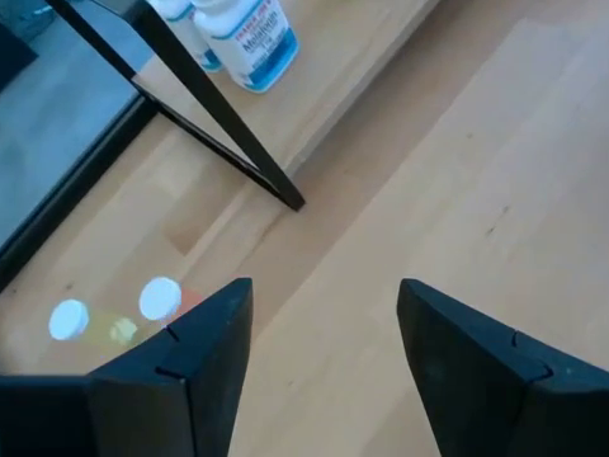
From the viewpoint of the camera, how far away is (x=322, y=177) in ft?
1.04

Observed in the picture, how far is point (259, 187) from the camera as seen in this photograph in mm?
332

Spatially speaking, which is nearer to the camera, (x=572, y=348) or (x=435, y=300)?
(x=435, y=300)

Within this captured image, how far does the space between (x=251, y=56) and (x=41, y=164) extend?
5.368ft

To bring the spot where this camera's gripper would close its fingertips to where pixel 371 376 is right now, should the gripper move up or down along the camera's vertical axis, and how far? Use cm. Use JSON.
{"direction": "down", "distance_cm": 6.8}

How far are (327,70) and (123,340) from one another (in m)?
0.25

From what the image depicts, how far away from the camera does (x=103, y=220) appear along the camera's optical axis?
36.4cm

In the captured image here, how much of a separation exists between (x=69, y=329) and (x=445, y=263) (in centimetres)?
24.3

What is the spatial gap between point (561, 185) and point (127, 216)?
0.33 meters

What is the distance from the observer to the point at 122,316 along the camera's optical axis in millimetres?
314

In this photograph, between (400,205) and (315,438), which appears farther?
(400,205)

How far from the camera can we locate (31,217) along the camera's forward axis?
37.1 centimetres

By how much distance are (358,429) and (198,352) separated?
0.651ft

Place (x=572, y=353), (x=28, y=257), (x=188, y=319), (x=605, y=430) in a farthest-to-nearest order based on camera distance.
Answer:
(x=28, y=257) → (x=572, y=353) → (x=188, y=319) → (x=605, y=430)

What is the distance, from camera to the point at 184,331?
74 mm

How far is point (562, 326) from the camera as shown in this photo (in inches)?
8.94

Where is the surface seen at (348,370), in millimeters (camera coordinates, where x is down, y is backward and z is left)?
(86, -250, -26)

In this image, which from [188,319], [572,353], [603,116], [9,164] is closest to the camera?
[188,319]

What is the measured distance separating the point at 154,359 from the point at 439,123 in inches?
11.37

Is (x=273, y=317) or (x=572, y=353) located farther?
(x=273, y=317)

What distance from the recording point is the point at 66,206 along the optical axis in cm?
38.0

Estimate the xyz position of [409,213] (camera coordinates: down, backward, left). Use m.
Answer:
(-0.010, -0.283, -0.071)

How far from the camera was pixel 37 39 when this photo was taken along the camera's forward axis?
1996mm

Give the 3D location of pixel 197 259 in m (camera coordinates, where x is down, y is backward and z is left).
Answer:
(0.024, -0.318, 0.084)

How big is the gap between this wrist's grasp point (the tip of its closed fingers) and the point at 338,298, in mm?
164

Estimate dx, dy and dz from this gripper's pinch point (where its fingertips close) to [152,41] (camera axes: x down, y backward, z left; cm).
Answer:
(-9.8, -5.8, 6.8)

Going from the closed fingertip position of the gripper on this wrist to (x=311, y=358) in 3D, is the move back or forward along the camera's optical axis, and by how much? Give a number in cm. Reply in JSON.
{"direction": "forward", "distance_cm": 15.0}
